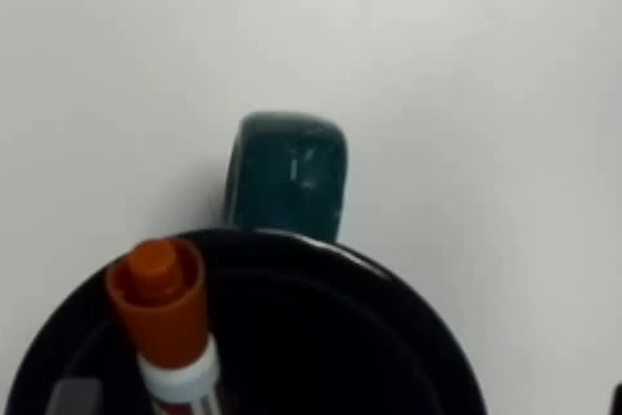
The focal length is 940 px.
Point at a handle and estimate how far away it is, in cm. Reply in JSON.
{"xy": [288, 170], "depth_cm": 21.2}
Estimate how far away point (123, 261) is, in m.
0.18
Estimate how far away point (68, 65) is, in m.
0.28
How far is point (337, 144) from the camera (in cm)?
21.7
